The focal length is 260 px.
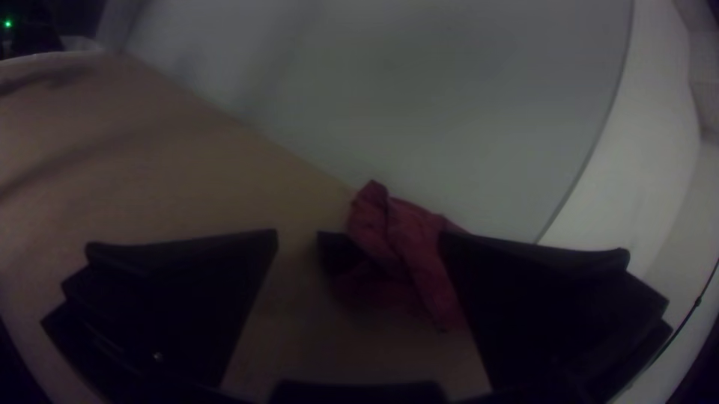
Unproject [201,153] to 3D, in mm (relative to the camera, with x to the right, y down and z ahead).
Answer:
(-264, -30, 369)

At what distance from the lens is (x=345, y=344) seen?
0.210 m

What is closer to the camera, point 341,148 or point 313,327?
point 313,327

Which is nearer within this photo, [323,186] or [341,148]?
[323,186]

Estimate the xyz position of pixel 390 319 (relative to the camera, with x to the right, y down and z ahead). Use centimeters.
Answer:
(3.6, 17.6, 27.0)

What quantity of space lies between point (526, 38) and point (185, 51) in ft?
3.521

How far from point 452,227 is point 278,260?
0.981 ft

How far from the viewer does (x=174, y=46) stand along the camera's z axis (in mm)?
668

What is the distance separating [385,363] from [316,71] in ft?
2.115

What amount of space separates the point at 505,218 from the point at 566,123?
0.346m

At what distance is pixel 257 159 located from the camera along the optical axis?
46.2 centimetres

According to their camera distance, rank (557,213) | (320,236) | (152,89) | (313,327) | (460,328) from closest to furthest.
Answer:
(313,327) → (460,328) → (320,236) → (152,89) → (557,213)

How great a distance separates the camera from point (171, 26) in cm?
65.1

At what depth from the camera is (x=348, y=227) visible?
0.392m

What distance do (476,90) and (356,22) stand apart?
359mm

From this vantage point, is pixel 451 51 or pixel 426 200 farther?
pixel 426 200

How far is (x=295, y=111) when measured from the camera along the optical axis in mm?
673

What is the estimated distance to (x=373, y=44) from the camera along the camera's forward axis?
0.599 m

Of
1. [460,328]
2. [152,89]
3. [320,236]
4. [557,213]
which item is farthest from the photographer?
[557,213]

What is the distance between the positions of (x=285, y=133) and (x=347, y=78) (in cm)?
22.8

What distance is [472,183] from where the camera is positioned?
65.7 cm

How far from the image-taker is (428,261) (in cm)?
28.1

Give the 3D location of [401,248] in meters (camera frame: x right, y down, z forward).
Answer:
(0.048, 0.089, 0.289)
